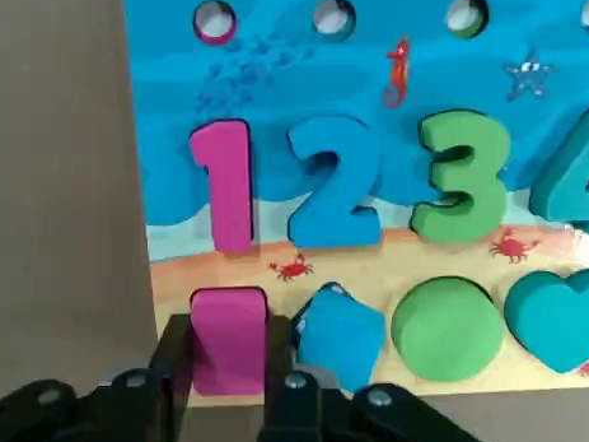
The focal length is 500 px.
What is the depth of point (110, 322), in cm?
16.7
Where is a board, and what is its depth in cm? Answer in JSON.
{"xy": [397, 78], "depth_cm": 13.7}
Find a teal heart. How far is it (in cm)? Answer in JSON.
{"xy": [564, 320], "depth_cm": 15.5}
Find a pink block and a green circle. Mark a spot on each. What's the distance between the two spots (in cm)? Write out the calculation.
Pink block: at (230, 315), depth ≈ 14.0 cm
Green circle: at (448, 324), depth ≈ 15.3 cm
Offset across the image ≈ 6.7 cm
Depth offset = 15.3 - 14.0 = 1.3 cm
Total distance = √(offset across the image² + depth offset²) = √(6.7² + 1.3²) = 6.8 cm
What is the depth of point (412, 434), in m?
0.090
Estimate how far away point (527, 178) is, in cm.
14.7
